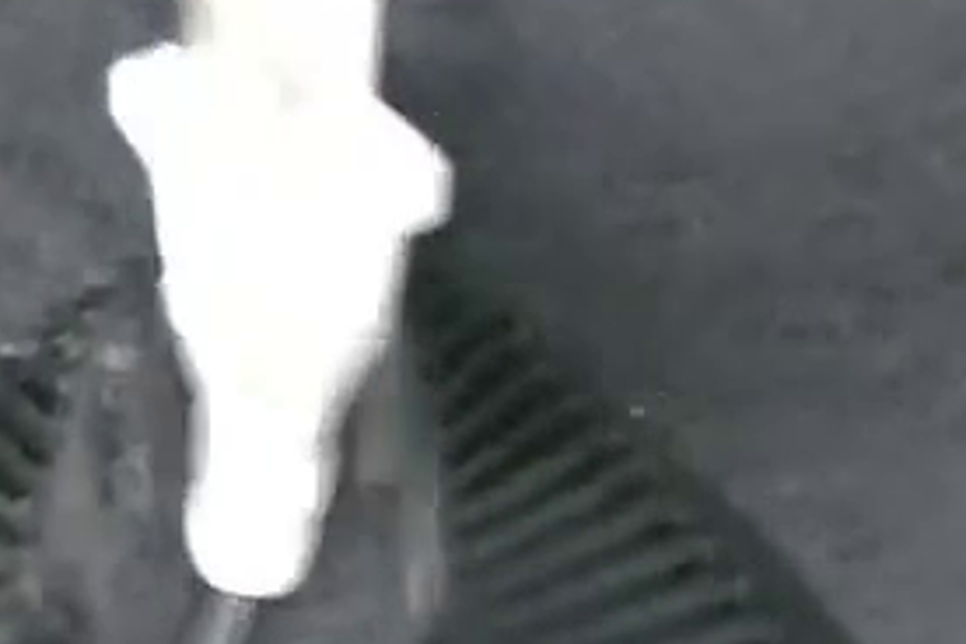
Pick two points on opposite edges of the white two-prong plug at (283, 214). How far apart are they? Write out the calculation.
Actual size ~ 2.1 cm
Endpoints: (155, 237), (452, 185)
Size in the image = sqrt((452 - 155)**2 + (237 - 185)**2) = 302 px
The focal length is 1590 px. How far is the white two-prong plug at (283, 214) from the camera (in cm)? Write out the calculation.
Depth = focal length * actual size / size in the image = 1590 * 2.1 / 302 = 11.1 cm
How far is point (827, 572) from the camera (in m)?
0.13
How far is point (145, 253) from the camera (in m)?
0.12
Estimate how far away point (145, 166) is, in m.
0.11
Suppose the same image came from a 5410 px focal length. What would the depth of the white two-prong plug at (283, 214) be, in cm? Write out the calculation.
Depth = focal length * actual size / size in the image = 5410 * 2.1 / 302 = 37.6 cm
